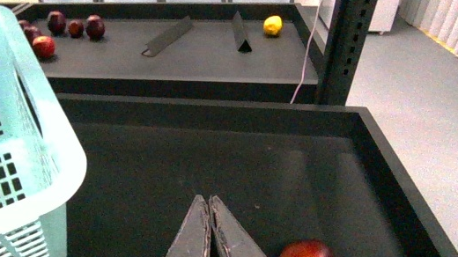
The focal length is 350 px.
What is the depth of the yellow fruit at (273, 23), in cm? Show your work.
True size ≈ 8.4 cm
Edge pixels: (273, 15), (273, 37)
Apparent size = 37 − 15 = 22 px
Depth = focal length × true size ÷ apparent size = 350 × 8.4 ÷ 22 = 133.6 cm
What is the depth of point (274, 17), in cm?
131.1
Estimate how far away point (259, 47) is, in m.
1.214
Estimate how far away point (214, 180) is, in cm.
68.5
